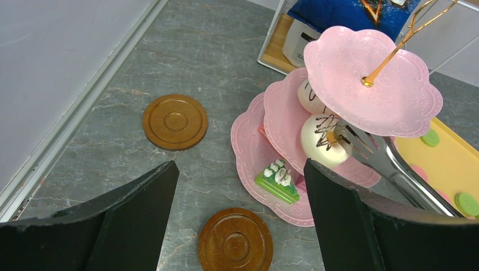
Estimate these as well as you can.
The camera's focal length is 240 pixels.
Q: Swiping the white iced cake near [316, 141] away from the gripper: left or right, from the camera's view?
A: right
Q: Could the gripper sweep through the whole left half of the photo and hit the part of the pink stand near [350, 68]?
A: no
